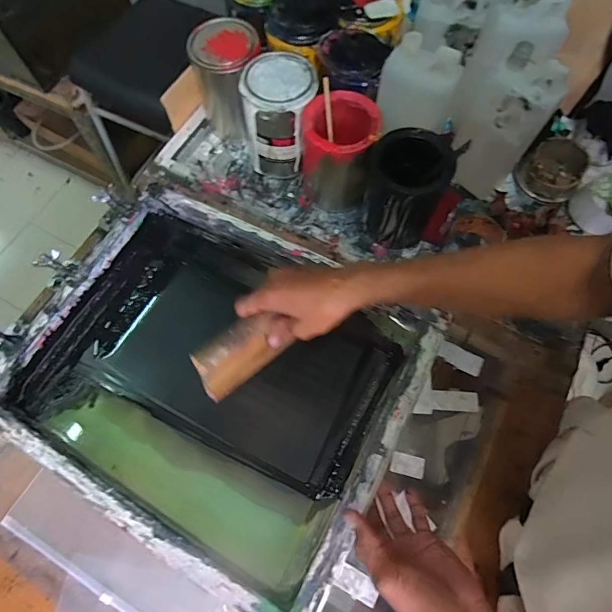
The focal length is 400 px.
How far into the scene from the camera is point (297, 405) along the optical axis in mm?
513

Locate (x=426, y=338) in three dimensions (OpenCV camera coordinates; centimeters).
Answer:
(14.9, 4.0, 49.5)

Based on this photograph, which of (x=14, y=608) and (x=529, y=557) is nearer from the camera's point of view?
(x=529, y=557)

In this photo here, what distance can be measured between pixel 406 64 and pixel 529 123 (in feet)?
0.586

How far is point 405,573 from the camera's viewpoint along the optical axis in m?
0.347

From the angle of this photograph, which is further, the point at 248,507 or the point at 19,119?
the point at 19,119

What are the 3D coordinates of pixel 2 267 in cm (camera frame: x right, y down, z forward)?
(-109.9, -13.9, 144.7)

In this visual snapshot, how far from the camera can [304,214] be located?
0.659 metres

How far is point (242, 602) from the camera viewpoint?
0.399 metres

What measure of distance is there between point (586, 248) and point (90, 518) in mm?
636

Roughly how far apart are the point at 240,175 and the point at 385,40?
1.018ft

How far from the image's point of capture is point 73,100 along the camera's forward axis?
3.476ft

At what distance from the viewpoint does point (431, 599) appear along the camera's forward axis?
13.15 inches

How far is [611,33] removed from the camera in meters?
0.606

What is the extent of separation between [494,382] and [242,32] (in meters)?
0.633

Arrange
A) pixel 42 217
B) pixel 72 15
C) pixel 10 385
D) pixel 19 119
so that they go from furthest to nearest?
pixel 42 217
pixel 19 119
pixel 72 15
pixel 10 385

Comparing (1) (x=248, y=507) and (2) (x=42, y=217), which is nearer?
(1) (x=248, y=507)

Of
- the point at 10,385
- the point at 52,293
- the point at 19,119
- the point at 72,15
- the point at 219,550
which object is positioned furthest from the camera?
the point at 19,119

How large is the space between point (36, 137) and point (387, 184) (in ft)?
4.458

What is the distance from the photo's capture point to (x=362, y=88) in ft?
1.900

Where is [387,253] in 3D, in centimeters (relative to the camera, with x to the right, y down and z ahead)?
(13.0, -8.3, 63.6)

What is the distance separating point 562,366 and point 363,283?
377 mm

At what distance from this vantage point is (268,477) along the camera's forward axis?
0.481 m
